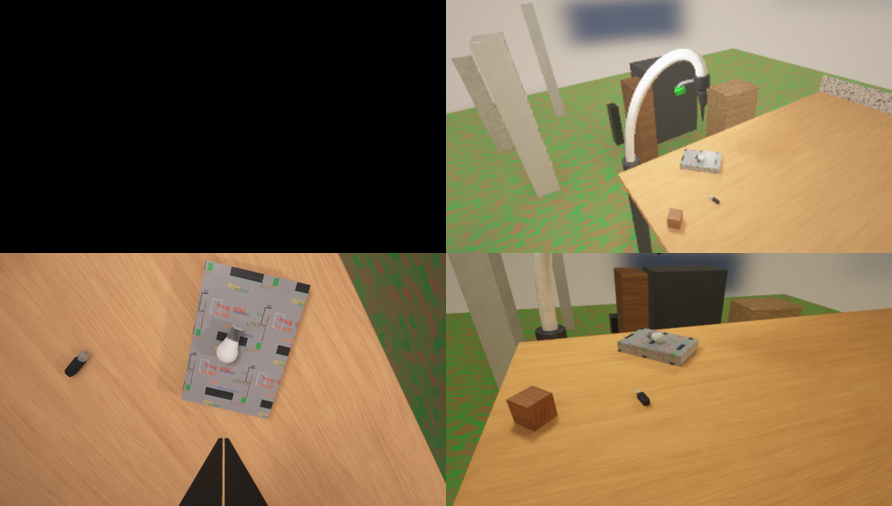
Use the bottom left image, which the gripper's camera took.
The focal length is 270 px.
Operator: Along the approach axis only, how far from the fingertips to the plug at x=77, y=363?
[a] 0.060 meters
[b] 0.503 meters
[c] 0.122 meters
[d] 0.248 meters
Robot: d
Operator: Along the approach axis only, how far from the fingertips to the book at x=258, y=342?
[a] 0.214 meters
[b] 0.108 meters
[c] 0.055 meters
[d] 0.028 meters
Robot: a
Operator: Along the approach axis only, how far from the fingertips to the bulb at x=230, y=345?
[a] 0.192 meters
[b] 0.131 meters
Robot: a
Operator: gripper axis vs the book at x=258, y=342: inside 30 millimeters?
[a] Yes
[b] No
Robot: b
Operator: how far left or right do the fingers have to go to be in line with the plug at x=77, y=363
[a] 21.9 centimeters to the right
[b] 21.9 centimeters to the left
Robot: b
